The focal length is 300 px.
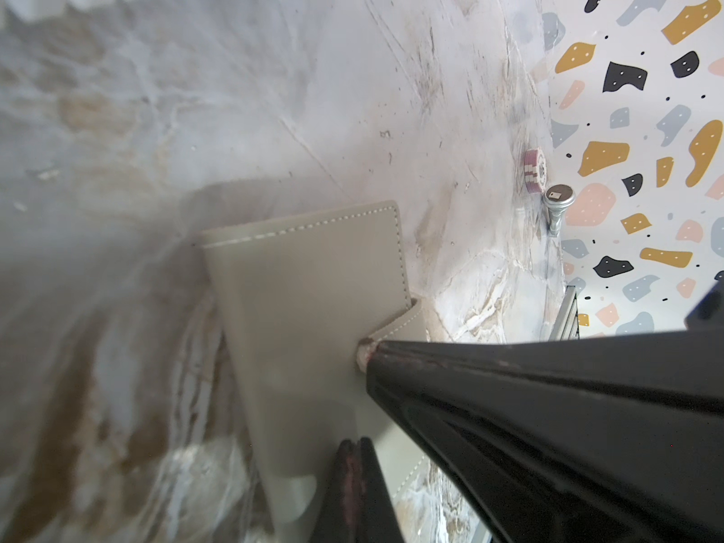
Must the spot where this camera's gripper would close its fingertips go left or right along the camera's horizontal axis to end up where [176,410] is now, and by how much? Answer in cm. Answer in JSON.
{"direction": "left", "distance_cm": 4.3}

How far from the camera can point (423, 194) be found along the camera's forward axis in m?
0.158

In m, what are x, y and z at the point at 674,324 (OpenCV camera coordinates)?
(0.442, 0.070, 0.439)

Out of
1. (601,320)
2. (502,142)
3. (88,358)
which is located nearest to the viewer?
(88,358)

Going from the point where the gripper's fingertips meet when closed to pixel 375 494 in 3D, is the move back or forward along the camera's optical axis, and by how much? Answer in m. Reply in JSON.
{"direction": "back", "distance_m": 0.025}

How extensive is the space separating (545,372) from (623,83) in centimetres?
47.8

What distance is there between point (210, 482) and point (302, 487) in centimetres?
2.4

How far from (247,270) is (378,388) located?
0.161 ft

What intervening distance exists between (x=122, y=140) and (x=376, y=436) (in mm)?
106

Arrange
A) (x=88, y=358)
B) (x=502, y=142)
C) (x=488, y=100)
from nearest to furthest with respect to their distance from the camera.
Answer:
1. (x=88, y=358)
2. (x=488, y=100)
3. (x=502, y=142)

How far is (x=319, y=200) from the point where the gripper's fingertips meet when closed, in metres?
0.079

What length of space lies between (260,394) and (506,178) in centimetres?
25.0

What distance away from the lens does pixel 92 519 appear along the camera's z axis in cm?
6.0

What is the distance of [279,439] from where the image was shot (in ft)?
0.255

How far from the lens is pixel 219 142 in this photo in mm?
81

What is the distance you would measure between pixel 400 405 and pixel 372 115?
10.6 cm

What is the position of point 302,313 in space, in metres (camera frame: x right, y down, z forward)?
(-0.017, 0.011, 0.082)

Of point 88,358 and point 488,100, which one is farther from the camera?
point 488,100

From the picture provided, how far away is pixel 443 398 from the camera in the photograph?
7.2cm

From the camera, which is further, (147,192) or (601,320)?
(601,320)

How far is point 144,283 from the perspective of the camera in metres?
0.068

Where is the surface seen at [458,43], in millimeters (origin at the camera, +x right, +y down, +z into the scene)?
(58, -129, 190)

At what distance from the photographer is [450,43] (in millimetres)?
183

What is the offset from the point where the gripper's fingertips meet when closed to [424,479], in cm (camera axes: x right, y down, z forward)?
(3.4, 4.7, 6.2)

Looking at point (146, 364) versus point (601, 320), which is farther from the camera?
point (601, 320)

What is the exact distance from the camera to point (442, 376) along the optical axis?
7.5 cm

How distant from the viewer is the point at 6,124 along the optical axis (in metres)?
0.054
